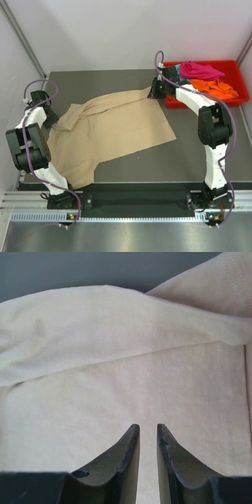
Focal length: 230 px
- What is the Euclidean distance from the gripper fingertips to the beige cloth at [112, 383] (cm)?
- Around 11.4 cm to the beige cloth at [112, 383].
